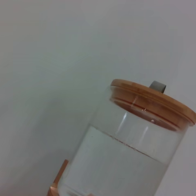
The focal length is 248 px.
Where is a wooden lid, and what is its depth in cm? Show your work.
Location: (153, 101)
Endpoints: (145, 119), (159, 90)
Span in the image = sqrt((159 - 145)**2 + (119 - 90)**2) = 32 px
Actual span ~ 4.5 cm
Depth = focal length * actual span / span in the image = 248 * 4.5 / 32 = 34.9 cm
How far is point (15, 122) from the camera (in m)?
0.50
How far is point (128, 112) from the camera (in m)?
0.37
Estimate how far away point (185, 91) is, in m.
0.58
